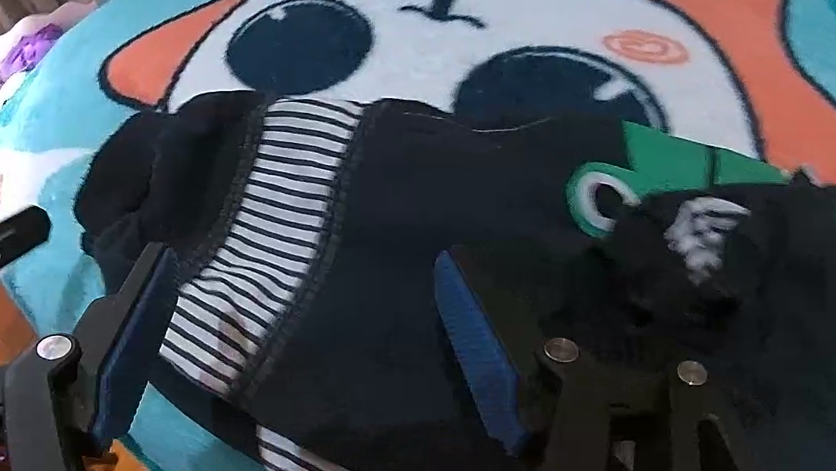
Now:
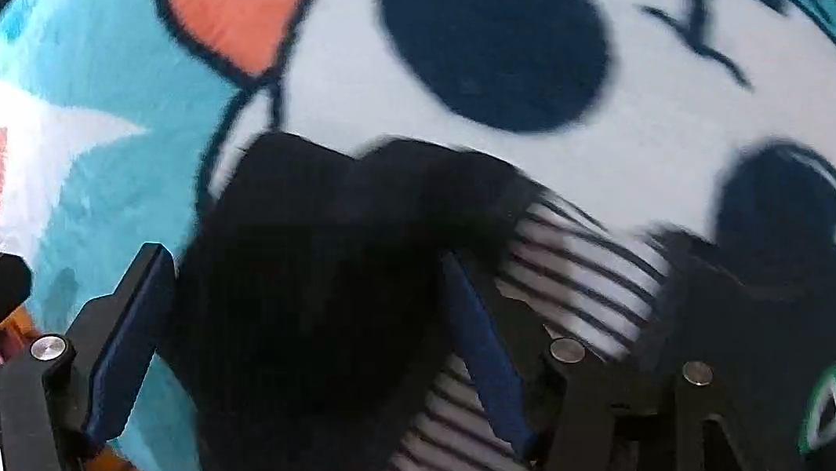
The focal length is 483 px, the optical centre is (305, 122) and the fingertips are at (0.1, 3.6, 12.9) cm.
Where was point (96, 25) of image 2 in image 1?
[63, 102]
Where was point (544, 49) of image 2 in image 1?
[325, 50]
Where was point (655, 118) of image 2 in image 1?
[400, 65]
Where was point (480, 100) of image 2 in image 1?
[280, 86]
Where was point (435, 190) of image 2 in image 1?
[221, 111]
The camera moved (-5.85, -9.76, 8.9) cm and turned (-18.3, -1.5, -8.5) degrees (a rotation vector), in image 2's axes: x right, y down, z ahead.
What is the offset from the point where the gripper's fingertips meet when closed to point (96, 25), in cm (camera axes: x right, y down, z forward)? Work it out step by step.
Same point in image 1: (63, 102)
Lens distortion: large, but it mostly cancels out here
Without the rotation = (63, 102) rotated by (18.3, 1.5, 8.5) degrees = (78, -97)
Shift in y = -97 - 25 = -122 px
Pixels from centre = -97 - 122 = -219 px
Depth = (focal length × move down - pixels from centre × move ahead) / shift = (483 × (-9.76) - (-219) × 8.9) / (-122) = (-4714.08 - (-1949.1)) / (-122) = -2764.98 / (-122) = 22.7 cm
Right of the camera ≈ -10.6 cm
Down from the camera ≈ -4.9 cm
Offset = (right, down, depth) - fingertips = (-10.6, -4.9, 22.7) - (0.1, 3.6, 12.9) = (-10.7, -8.5, 9.8) cm
Between the fingers? no
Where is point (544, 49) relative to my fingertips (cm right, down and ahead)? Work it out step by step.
Same point in image 1: (325, 50)
Lens distortion: too large to triangulate
Depth by eye ≈ 16.3 cm
Right of the camera ≈ 8.9 cm
Down from the camera ≈ -2.7 cm
Offset = (right, down, depth) - fingertips = (8.9, -2.7, 16.3) - (0.1, 3.6, 12.9) = (8.8, -6.3, 3.4) cm
Between the fingers? no
